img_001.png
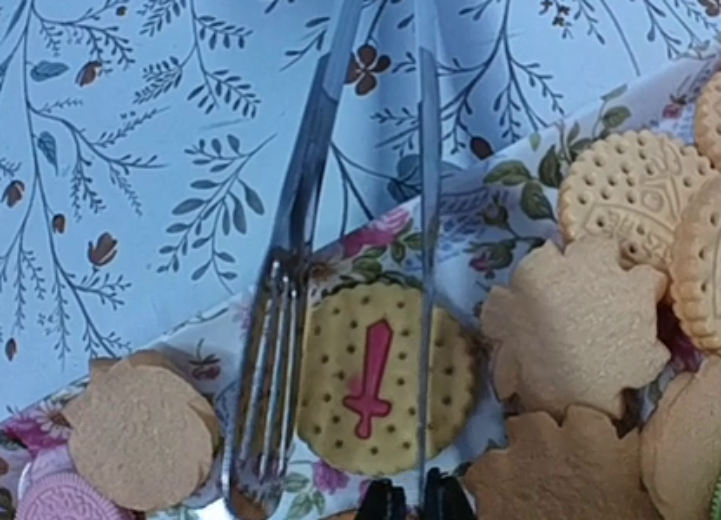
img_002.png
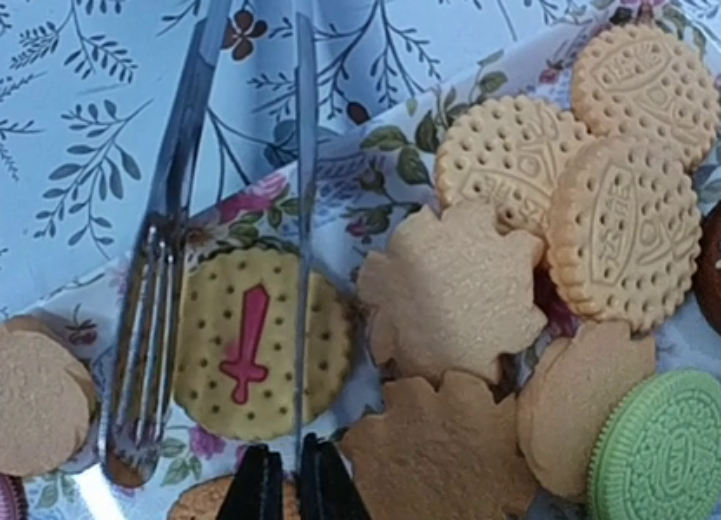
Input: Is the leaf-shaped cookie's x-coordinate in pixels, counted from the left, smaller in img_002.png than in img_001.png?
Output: Yes.
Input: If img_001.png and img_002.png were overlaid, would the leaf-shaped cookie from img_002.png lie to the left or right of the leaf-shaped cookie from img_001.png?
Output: Left.
